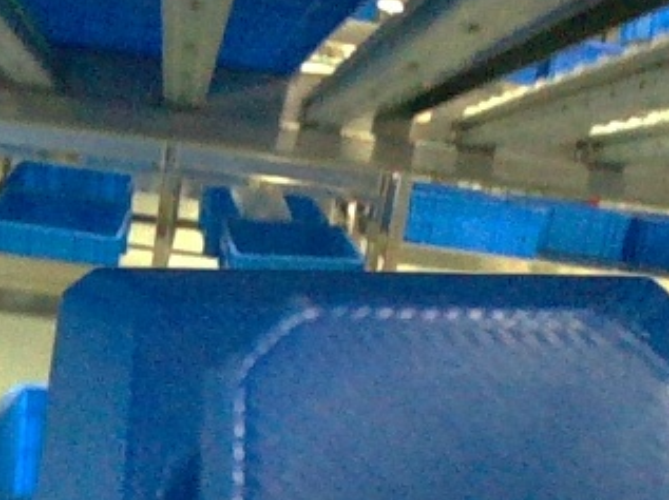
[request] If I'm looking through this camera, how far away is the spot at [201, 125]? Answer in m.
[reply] about 0.879 m
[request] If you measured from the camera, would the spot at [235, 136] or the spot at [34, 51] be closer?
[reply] the spot at [34, 51]
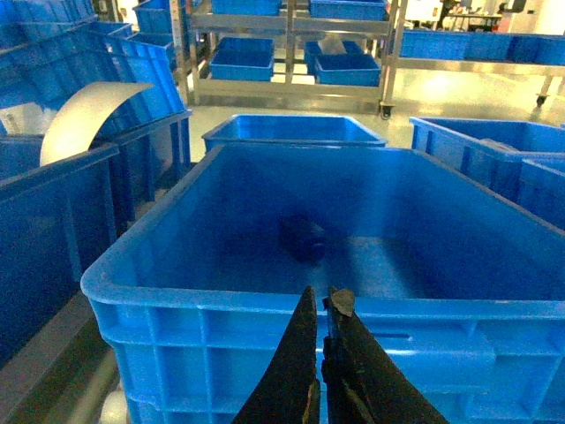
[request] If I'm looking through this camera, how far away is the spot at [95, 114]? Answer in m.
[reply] about 0.491 m
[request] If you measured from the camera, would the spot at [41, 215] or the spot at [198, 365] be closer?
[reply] the spot at [198, 365]
